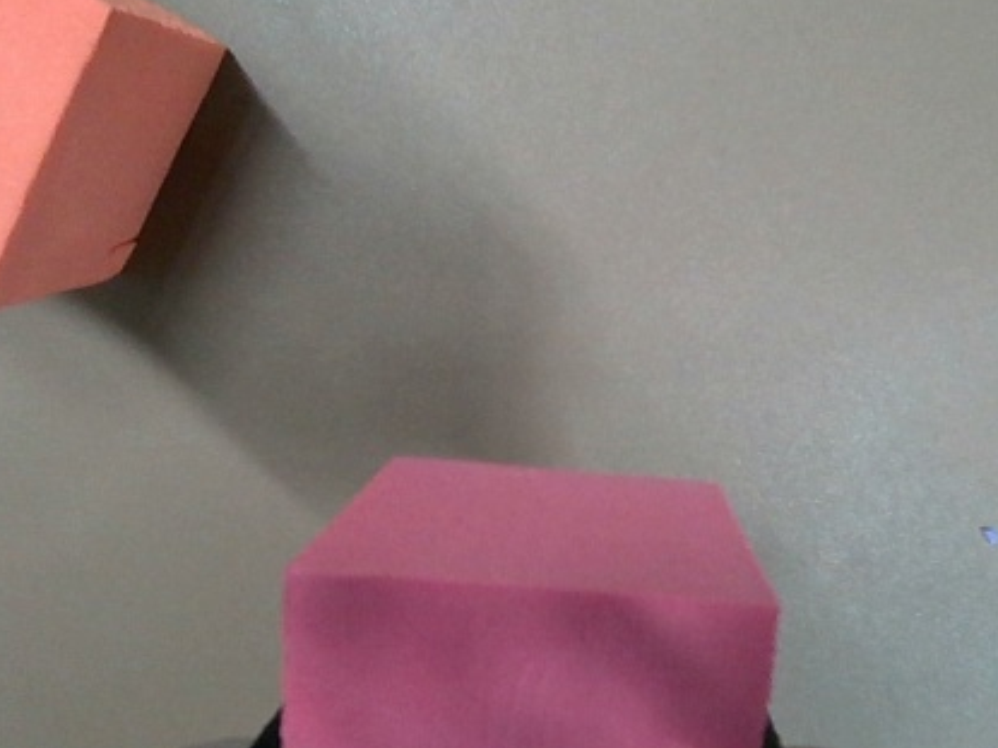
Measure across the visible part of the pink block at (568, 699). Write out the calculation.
True size ≈ 5.8 cm
Edge pixels: (284, 698), (767, 701)
Size in the image = sqrt((767 - 284)^2 + (701 - 698)^2) = 483 px
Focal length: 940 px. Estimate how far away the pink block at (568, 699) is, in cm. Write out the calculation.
Depth = focal length * true size / size in the image = 940 * 5.8 / 483 = 11.3 cm
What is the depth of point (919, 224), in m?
0.232
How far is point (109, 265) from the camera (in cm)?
21.7
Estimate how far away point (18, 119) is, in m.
0.162
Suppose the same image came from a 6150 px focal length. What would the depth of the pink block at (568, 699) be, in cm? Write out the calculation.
Depth = focal length * true size / size in the image = 6150 * 5.8 / 483 = 73.9 cm
